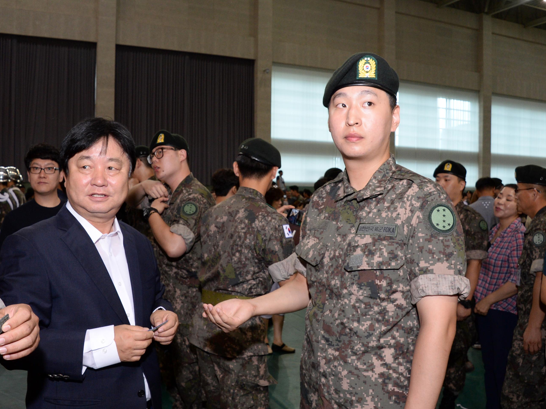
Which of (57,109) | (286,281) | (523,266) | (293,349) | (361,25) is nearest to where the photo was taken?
(286,281)

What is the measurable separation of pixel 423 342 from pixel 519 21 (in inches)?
788

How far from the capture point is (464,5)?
1676 cm

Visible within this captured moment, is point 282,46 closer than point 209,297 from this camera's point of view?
No

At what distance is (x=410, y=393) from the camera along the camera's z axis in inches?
50.1

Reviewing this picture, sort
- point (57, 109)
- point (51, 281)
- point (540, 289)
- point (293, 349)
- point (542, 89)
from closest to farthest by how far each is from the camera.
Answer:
point (51, 281)
point (540, 289)
point (293, 349)
point (57, 109)
point (542, 89)

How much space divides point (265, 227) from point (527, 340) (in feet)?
5.94

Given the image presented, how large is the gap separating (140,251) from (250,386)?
1164 mm

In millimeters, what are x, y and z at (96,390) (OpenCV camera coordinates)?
(-576, 608, 1470)

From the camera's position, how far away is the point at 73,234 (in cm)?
154

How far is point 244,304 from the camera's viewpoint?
159 centimetres

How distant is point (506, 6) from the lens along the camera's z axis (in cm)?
1632

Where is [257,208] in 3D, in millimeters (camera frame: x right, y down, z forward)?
(-93, 23, 2667)

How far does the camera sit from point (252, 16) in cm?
1366

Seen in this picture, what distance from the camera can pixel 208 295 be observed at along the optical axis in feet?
8.86

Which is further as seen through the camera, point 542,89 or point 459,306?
point 542,89

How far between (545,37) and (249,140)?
1987 centimetres

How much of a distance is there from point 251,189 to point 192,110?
11485 mm

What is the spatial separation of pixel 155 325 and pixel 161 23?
1260 centimetres

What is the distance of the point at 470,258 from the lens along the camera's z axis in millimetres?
3582

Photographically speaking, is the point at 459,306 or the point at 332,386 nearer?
the point at 332,386

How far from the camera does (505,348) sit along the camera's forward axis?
341 centimetres

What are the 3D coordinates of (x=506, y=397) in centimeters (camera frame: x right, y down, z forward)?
(154, 127, 310)
